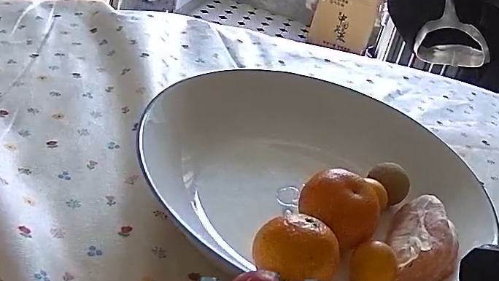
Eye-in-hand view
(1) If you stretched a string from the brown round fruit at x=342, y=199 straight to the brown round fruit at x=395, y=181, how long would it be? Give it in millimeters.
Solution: 65
